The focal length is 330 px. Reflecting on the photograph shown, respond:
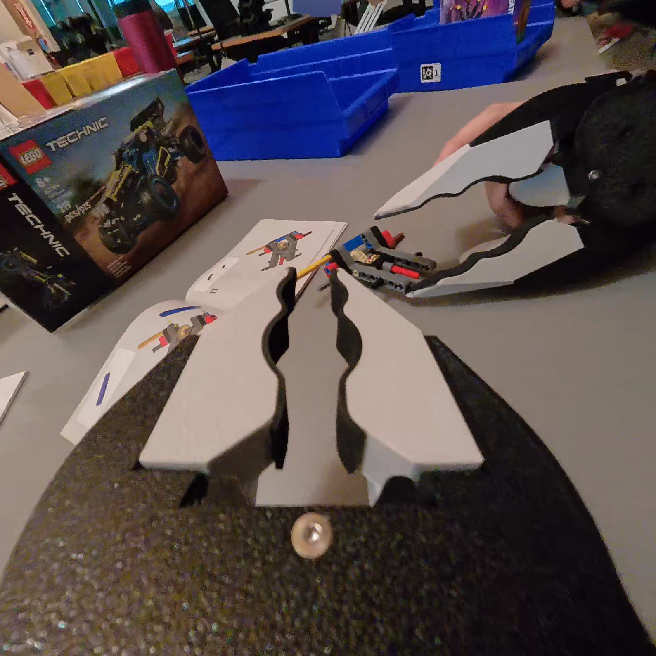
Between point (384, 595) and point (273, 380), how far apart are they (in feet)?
0.154

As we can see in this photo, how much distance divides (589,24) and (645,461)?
1.079 m

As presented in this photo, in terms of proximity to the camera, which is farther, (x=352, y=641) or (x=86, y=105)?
(x=86, y=105)

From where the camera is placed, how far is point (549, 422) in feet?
0.555

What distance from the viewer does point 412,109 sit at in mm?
503

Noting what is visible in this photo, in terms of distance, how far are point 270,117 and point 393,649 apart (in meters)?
0.510

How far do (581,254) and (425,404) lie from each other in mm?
183

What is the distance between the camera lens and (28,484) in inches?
7.93

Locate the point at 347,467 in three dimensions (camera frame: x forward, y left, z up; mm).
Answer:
(83, -4, -33)

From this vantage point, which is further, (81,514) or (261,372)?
(261,372)

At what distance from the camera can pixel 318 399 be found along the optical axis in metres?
0.202

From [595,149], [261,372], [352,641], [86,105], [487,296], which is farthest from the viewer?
[86,105]

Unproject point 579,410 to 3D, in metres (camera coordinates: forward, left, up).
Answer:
(0.170, -0.122, -0.039)

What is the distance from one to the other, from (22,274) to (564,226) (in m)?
0.394

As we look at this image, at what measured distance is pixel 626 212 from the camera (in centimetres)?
18.5

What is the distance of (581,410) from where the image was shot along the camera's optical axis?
0.170 m

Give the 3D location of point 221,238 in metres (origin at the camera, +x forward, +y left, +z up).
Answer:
(0.356, 0.118, 0.101)

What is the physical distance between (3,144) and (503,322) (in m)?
0.375

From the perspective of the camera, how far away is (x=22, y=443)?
0.223 m

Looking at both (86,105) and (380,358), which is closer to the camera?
(380,358)

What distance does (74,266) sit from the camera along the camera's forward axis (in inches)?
11.45

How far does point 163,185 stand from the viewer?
0.342 m

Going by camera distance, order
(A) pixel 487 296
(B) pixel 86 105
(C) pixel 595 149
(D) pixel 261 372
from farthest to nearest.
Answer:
(B) pixel 86 105, (A) pixel 487 296, (C) pixel 595 149, (D) pixel 261 372
